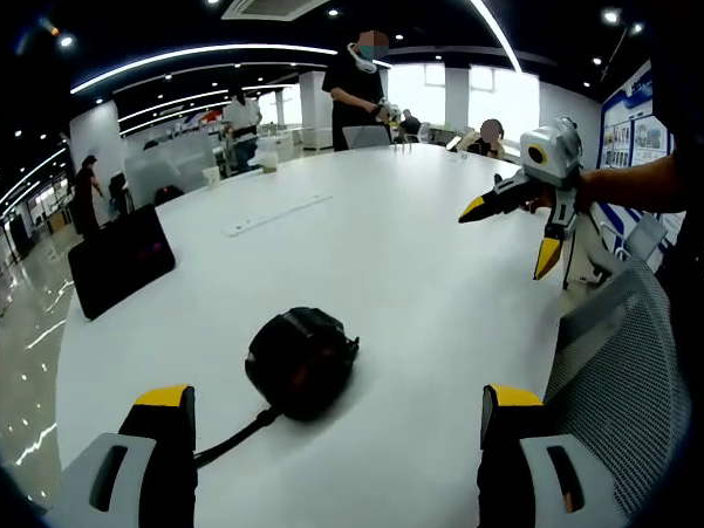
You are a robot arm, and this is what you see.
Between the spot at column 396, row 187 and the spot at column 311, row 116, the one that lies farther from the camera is the spot at column 311, row 116.
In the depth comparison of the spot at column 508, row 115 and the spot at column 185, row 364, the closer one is the spot at column 185, row 364.
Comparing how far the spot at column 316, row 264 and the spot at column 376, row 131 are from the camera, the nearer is the spot at column 316, row 264.
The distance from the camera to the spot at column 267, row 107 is 5.89 m.
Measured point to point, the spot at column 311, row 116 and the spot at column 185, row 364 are 6.99 m apart.
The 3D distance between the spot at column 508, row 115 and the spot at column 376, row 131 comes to 4.62 m.
